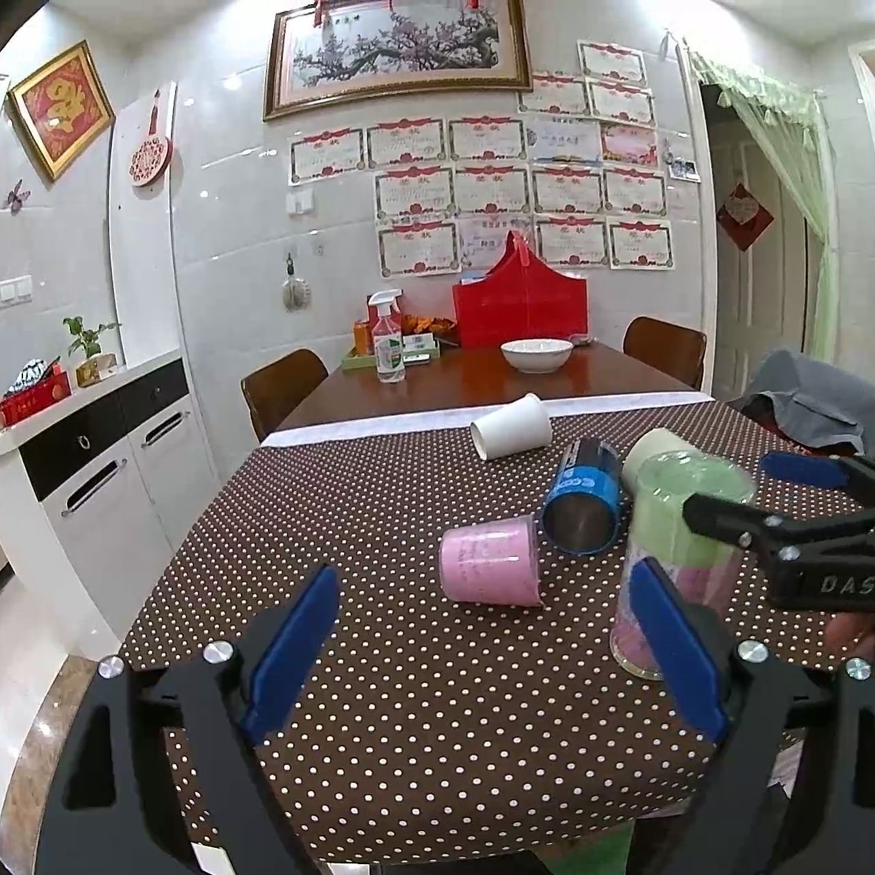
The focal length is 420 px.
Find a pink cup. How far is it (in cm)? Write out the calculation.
Location: (488, 561)
Endpoints: (440, 568), (537, 560)
Apparent size = √((537 - 440)² + (568 - 560)²) = 97 px
Actual size ≈ 6.9 cm
Distance from the camera = focal length × actual size / apparent size = 420 × 6.9 / 97 = 29.9 cm
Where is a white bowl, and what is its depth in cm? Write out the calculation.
Location: (533, 356)
Endpoints: (504, 356), (569, 356)
Apparent size = 569 - 504 = 65 px
Actual size ≈ 15.0 cm
Distance from the camera = focal length × actual size / apparent size = 420 × 15.0 / 65 = 96.9 cm
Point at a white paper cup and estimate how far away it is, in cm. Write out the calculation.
Location: (518, 426)
Endpoints: (502, 407), (520, 452)
Apparent size = √((520 - 502)² + (452 - 407)²) = 48 px
Actual size ≈ 6.1 cm
Distance from the camera = focal length × actual size / apparent size = 420 × 6.1 / 48 = 53.4 cm
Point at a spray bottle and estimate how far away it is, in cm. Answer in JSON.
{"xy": [386, 335], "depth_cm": 93.7}
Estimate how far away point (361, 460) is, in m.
0.569
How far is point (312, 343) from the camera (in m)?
1.399
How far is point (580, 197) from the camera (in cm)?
128.4
